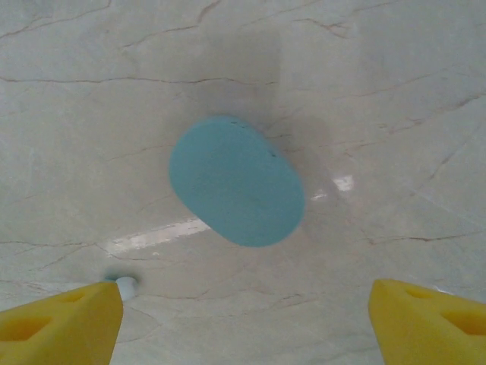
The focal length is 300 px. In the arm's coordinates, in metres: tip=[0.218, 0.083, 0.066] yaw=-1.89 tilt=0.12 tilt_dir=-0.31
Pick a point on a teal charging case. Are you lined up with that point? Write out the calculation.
Teal charging case: pixel (235, 190)
Going straight down, the gripper lands at: (243, 241)
Error right in the picture ≈ -0.003 m
Error up in the picture ≈ 0.023 m
Picture right, in the arm's axes = (cos(yaw), sin(yaw)) = (cos(-1.89), sin(-1.89)) = (-0.314, -0.949)
Picture up, in the arm's axes = (-sin(yaw), cos(yaw)) = (0.949, -0.314)
Move = error right × picture right + error up × picture up = -0.003 × (-0.314, -0.949) + 0.023 × (0.949, -0.314) = (0.023, -0.004) m
Target = tip + move = (0.218, 0.083) + (0.023, -0.004) = (0.241, 0.079) m
Distance to move = √(0.023² + (-0.004)²) = 0.023 m
Lined up (within 0.02 m)? 0.023 ≥ 0.02, so no
